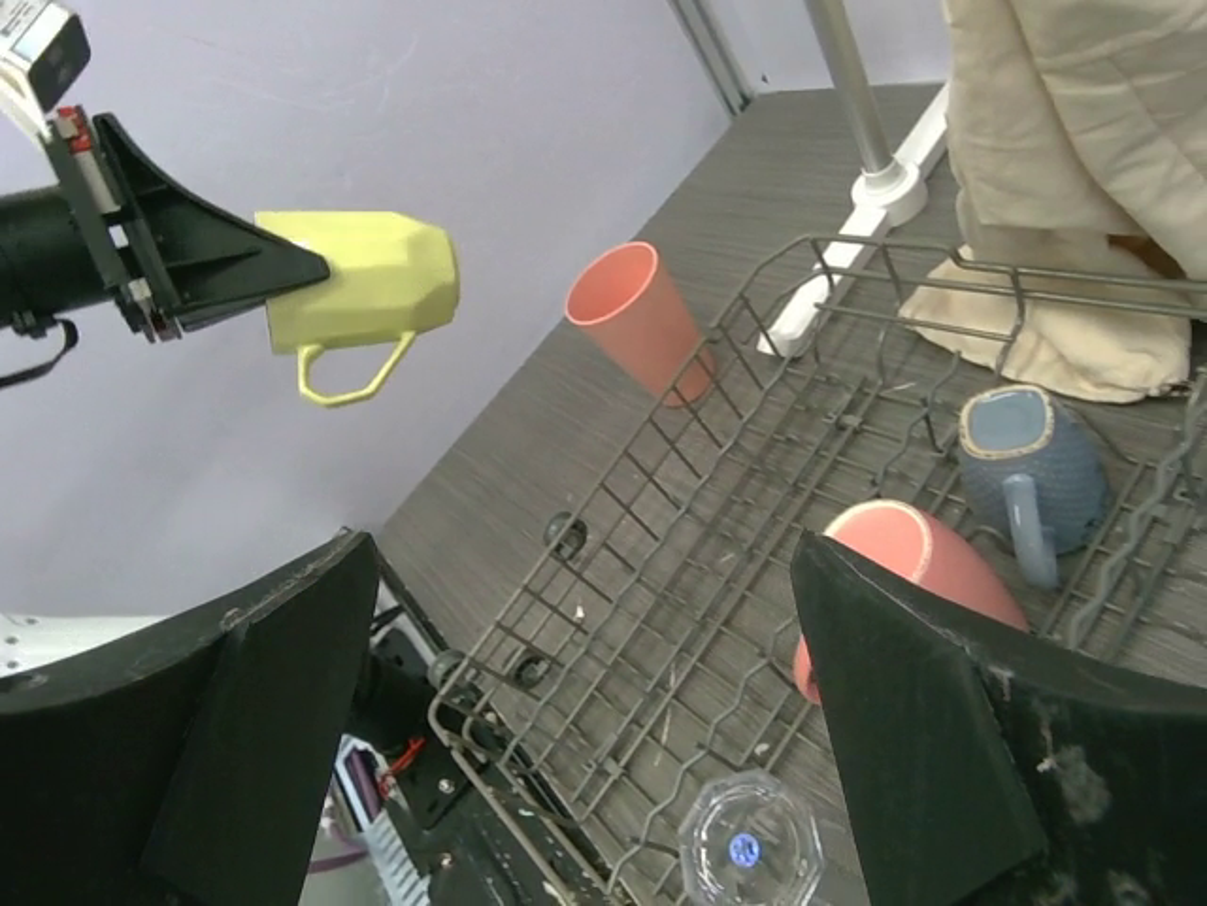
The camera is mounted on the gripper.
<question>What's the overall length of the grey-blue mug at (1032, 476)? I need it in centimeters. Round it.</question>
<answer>The length of the grey-blue mug at (1032, 476) is about 10 centimetres.</answer>
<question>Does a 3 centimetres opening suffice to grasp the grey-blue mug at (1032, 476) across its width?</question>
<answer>No.</answer>
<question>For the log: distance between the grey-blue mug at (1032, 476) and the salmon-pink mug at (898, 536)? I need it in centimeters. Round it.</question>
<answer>The estimated distance from the salmon-pink mug at (898, 536) to the grey-blue mug at (1032, 476) is 8 centimetres.</answer>
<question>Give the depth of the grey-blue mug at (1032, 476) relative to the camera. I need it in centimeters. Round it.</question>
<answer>The distance from the camera to the grey-blue mug at (1032, 476) is 36 centimetres.</answer>
